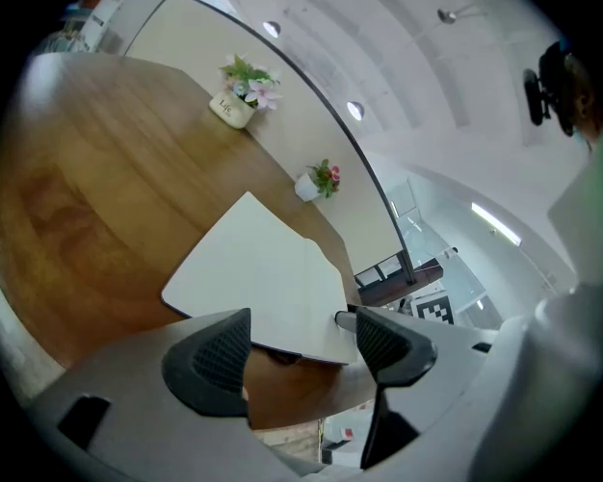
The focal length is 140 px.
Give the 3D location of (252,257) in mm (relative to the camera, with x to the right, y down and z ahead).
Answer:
(-58, 20, 169)

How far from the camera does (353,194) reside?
550mm

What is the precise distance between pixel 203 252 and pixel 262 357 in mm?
113

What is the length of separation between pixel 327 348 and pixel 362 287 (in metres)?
1.071

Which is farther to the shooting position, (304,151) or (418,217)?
(418,217)

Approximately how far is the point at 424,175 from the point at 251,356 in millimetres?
3007

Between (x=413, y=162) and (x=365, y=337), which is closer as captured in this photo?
(x=365, y=337)

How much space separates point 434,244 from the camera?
2.663 metres

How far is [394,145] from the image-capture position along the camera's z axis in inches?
107.80

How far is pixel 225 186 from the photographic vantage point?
0.653 ft

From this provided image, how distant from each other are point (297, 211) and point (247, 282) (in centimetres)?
27.9

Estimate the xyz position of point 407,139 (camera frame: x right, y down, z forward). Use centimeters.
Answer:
(246.1, -238.2, 248.1)

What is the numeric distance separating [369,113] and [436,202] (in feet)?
10.732

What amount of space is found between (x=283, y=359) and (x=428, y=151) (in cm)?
335.7

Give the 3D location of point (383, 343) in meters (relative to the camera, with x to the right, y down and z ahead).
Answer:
(0.039, 0.049, 0.055)

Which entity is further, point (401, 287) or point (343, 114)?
point (343, 114)

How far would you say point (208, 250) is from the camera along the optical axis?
0.417 feet

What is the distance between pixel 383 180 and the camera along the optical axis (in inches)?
116.00

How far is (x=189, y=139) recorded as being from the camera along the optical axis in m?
0.172

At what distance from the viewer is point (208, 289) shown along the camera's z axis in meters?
0.109

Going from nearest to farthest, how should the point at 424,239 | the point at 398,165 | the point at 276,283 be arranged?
the point at 276,283 → the point at 398,165 → the point at 424,239

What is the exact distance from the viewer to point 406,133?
2.594 metres

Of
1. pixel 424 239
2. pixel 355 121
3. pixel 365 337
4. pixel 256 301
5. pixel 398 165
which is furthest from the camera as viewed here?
pixel 355 121
